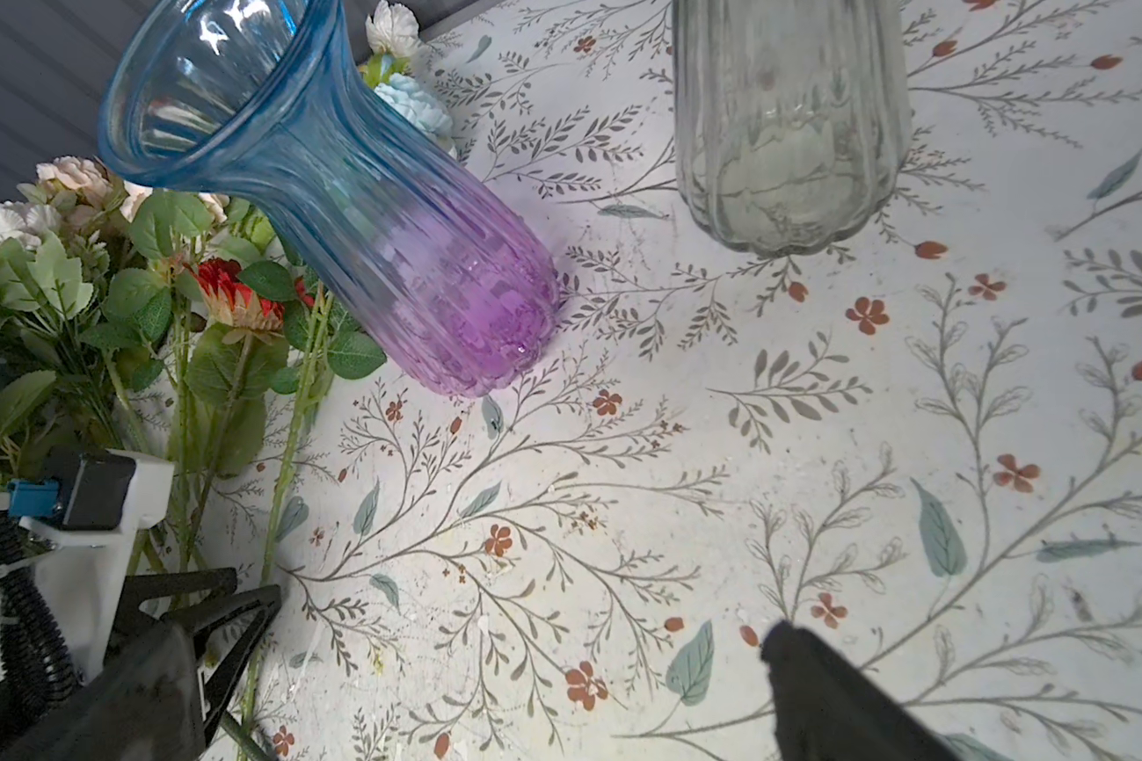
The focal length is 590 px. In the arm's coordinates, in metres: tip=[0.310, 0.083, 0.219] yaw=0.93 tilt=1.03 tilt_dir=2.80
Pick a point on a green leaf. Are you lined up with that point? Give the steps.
Green leaf: pixel (692, 664)
Where the gripper would land if lowered vertically: (686, 660)
Offset right in the picture ≈ 0.003 m
Offset up in the picture ≈ -0.002 m
Picture right, in the arm's axes = (cos(yaw), sin(yaw)) = (cos(0.93), sin(0.93)) = (0.598, 0.802)
Picture up, in the arm's axes = (-sin(yaw), cos(yaw)) = (-0.802, 0.598)
Move = offset right * picture right + offset up * picture up = 0.003 * (0.598, 0.802) + (-0.002) * (-0.802, 0.598) = (0.003, 0.001) m
New position = tip + move = (0.310, 0.083) + (0.003, 0.001) = (0.313, 0.084) m
Distance to move = sqrt(0.003^2 + 0.001^2) = 0.003 m
Lined up (within 0.02 m)? 0.003 < 0.02, so yes
